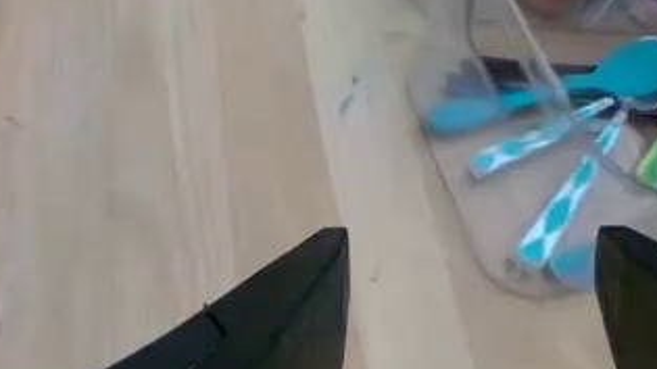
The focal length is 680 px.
Work out how far the spoons located at (x=557, y=213) is from the camera's viewpoint. -> About 33.5 centimetres.
Work out how far the spot at (x=459, y=338) is from the camera's viewpoint. -> About 28.8 centimetres.
Work out how far the spot at (x=5, y=163) is from the camera's viewpoint. -> About 27.8 centimetres.
Work out how far the spot at (x=414, y=51) is from the camera's viewpoint. -> About 37.9 centimetres.
